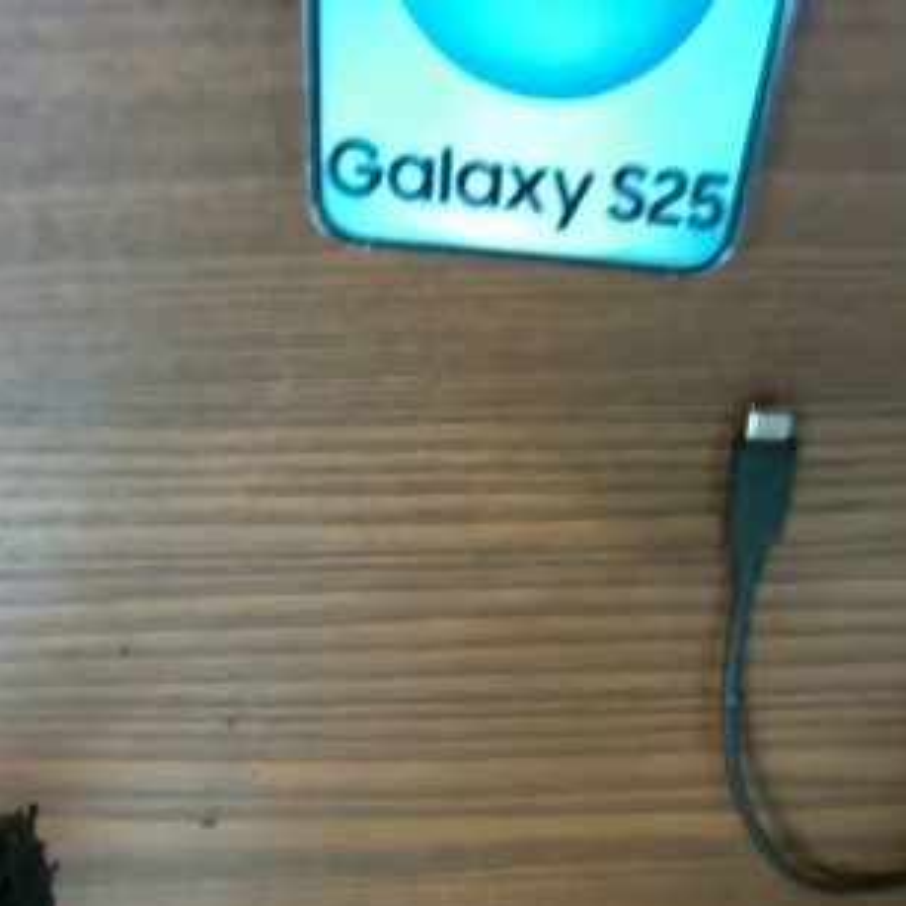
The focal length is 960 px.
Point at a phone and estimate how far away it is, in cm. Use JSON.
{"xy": [543, 134], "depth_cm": 14.6}
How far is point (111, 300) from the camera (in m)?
0.17
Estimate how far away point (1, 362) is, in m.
0.17
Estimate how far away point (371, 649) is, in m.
0.22
